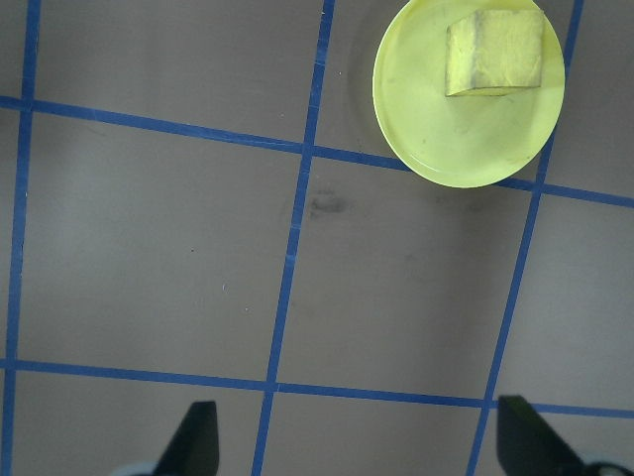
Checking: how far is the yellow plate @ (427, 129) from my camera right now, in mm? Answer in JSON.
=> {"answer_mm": 433}
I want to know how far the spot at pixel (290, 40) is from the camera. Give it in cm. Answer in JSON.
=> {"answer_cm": 40.5}
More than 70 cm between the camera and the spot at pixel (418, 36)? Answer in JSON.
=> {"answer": false}
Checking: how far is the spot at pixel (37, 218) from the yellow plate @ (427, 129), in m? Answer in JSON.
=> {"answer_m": 0.364}
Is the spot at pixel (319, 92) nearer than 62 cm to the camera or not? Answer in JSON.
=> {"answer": true}
